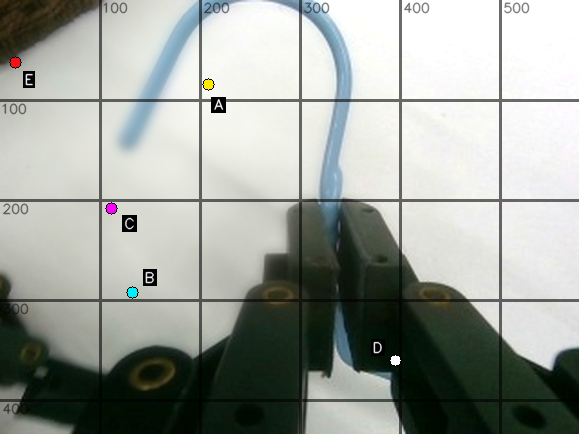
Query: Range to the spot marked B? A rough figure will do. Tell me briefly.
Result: Somewhere near 0.17 m.
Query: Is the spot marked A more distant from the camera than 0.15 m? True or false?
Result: true
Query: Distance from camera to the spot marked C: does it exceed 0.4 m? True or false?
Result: false
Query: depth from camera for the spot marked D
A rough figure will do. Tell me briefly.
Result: Its depth is about 0.08 m.
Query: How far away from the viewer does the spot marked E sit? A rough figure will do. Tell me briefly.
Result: That's 0.21 m.
